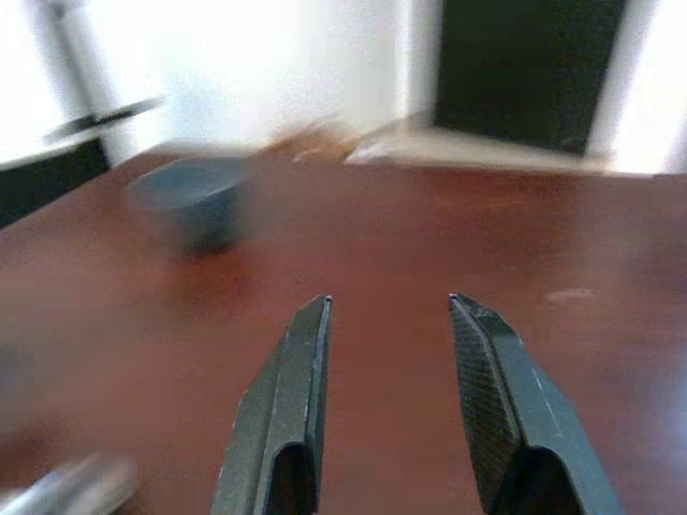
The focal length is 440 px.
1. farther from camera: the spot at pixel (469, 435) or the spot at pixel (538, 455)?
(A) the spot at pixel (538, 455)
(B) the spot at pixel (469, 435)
B
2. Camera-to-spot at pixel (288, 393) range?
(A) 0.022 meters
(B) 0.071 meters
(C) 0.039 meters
B
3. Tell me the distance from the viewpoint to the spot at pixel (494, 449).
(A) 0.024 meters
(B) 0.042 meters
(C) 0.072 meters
C
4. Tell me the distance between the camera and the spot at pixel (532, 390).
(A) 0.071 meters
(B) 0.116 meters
A
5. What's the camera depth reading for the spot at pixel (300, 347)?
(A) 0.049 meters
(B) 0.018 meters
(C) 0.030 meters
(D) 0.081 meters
D
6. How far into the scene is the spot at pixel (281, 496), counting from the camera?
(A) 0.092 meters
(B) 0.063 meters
B
